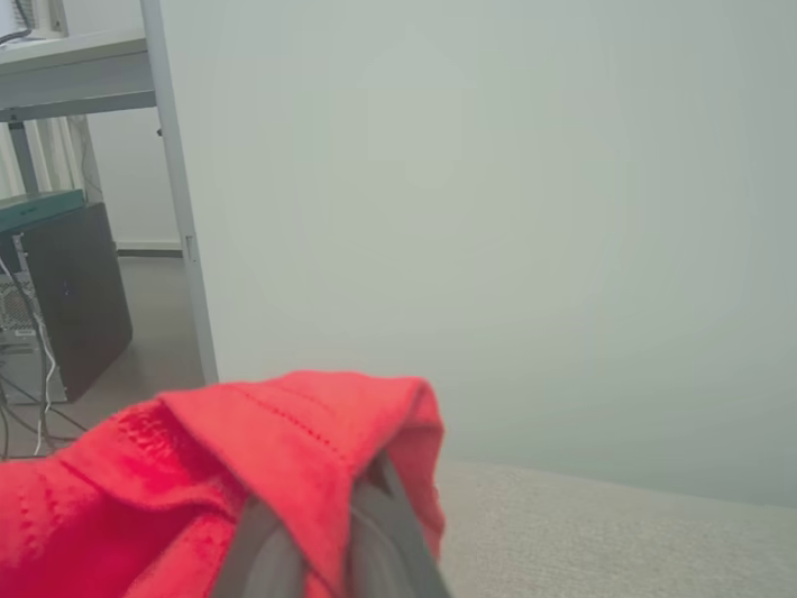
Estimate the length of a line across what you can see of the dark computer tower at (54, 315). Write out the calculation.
Real span ≈ 48.0 cm
Edge pixels: (28, 227), (79, 395)
Span in the image = √((79 - 28)² + (395 - 227)²) = 176 px
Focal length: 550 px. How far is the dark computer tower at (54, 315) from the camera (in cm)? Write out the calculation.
Distance from the camera = focal length × real span / span in the image = 550 × 48.0 / 176 = 150.0 cm
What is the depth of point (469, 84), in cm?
57.4
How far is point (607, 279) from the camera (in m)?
0.604
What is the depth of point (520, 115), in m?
0.570
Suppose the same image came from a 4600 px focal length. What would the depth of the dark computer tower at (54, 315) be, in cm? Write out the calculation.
Distance from the camera = focal length × real span / span in the image = 4600 × 48.0 / 176 = 1254.5 cm
